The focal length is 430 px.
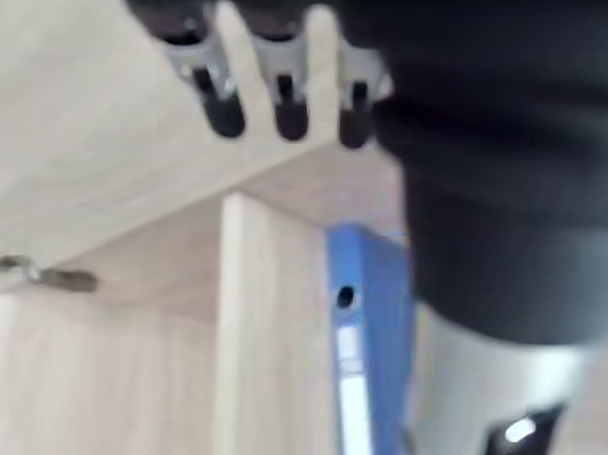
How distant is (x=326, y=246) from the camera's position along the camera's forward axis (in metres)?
0.44

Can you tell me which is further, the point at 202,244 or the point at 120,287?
the point at 120,287

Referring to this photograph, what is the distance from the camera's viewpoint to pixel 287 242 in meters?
0.39

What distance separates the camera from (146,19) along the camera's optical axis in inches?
3.99

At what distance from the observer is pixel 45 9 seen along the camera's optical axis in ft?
0.71

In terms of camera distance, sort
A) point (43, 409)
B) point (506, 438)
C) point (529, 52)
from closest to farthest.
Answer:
point (529, 52)
point (506, 438)
point (43, 409)

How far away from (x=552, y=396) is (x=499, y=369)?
0.048 ft

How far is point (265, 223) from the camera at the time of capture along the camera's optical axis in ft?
1.21

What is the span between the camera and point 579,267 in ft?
0.20

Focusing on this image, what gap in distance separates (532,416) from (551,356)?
17 mm

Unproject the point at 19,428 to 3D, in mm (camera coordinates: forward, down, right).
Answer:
(546, 231, -324)

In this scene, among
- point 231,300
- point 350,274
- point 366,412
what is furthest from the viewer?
point 350,274

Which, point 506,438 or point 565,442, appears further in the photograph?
point 565,442

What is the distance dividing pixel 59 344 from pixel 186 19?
59.7cm

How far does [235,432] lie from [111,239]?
0.736 feet

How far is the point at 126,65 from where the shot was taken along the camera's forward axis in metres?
0.24

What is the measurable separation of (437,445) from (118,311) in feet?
2.14

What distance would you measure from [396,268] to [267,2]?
400 mm

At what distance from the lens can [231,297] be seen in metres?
0.33

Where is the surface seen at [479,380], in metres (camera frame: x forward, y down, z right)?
(0.074, 0.027, 0.031)

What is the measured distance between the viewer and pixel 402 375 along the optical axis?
41.3 centimetres

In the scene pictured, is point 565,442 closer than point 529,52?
No

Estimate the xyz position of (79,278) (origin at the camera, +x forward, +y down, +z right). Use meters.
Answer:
(0.532, 0.057, -0.252)
